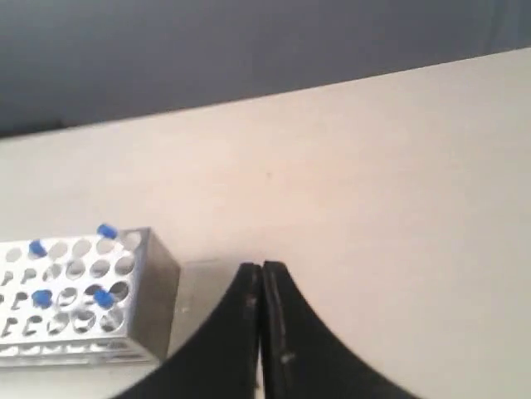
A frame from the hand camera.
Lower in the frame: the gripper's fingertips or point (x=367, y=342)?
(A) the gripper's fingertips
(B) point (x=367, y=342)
(B) point (x=367, y=342)
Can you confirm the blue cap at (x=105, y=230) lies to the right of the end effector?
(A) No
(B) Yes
(A) No
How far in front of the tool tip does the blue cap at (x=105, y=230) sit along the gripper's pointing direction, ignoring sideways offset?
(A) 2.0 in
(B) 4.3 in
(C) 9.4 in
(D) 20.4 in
(C) 9.4 in
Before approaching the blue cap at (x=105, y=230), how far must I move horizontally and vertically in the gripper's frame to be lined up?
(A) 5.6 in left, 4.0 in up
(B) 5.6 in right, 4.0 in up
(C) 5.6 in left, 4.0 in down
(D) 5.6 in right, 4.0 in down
(C) 5.6 in left, 4.0 in down
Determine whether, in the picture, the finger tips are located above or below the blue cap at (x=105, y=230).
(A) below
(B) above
(A) below
